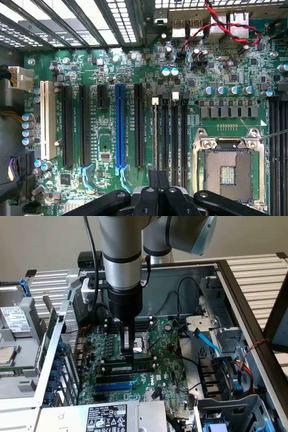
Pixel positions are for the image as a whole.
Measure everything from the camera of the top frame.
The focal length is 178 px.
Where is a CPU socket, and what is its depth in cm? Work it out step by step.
Pixel: (231, 173)
Endpoints: (192, 169), (264, 169)
Apparent span = 264 - 192 = 72 px
True span ~ 7.7 cm
Depth = focal length * true span / apparent span = 178 * 7.7 / 72 = 19.0 cm
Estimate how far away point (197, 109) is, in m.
0.195
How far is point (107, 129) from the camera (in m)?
0.201
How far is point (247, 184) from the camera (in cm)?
18.9
